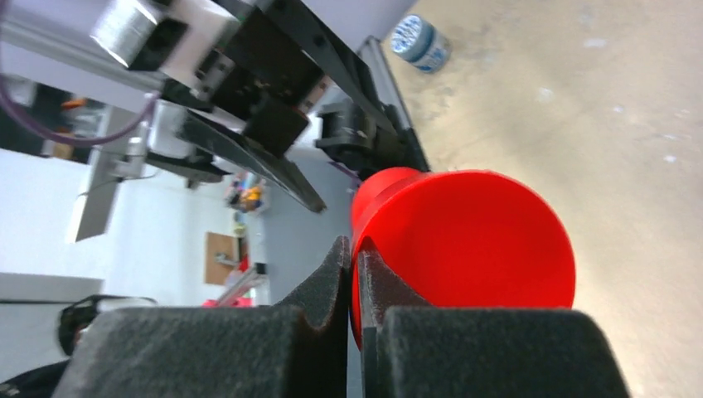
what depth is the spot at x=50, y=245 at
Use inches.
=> approx. 83.5 in
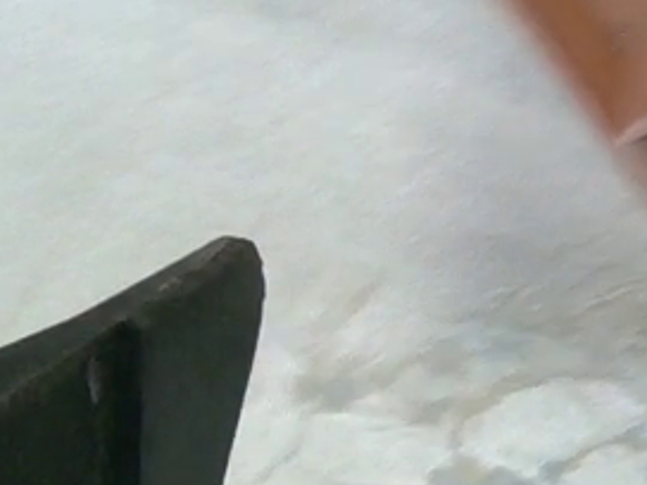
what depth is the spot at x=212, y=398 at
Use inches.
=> approx. 5.4 in
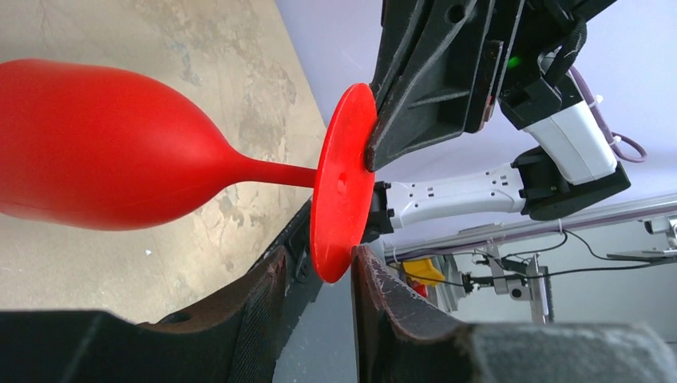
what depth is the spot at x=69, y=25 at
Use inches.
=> approx. 12.0 in
